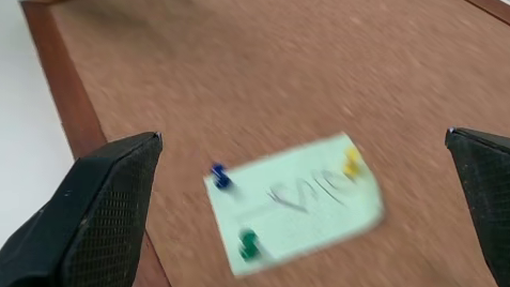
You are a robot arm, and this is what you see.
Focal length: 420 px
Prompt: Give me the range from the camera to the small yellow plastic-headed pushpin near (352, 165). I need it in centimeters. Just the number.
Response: 20

